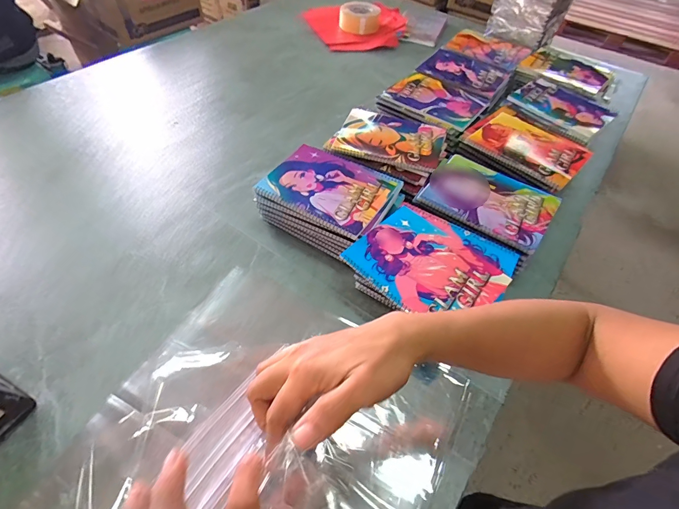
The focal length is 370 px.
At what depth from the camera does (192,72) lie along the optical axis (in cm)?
106.9

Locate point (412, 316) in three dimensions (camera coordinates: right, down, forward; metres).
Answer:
(0.055, 0.047, 0.281)

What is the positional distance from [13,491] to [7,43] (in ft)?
6.208

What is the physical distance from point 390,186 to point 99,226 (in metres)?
0.521

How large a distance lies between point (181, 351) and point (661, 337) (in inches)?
20.47

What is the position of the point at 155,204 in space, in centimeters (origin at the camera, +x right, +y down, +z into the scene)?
(-34.6, -9.4, 69.6)

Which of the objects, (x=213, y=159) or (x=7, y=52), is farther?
(x=7, y=52)

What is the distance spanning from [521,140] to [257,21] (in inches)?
36.43

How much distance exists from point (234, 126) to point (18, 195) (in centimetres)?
43.7

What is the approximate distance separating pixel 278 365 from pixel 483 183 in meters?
0.518

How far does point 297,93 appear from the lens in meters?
0.913

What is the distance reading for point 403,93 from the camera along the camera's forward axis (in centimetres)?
82.8

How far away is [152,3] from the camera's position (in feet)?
5.733

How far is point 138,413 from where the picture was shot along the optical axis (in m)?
0.459

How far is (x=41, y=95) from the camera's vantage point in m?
0.928

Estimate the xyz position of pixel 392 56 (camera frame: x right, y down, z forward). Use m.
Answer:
(0.171, -0.636, 1.192)

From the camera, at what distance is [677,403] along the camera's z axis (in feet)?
0.821

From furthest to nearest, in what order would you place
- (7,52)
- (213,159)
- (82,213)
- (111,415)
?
(7,52) > (213,159) > (82,213) > (111,415)

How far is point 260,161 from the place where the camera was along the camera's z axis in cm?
79.6

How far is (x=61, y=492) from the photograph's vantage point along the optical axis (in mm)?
405

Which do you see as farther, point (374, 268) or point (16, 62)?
point (16, 62)

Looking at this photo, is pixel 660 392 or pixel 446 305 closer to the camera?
pixel 660 392

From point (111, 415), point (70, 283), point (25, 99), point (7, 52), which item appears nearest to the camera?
point (111, 415)
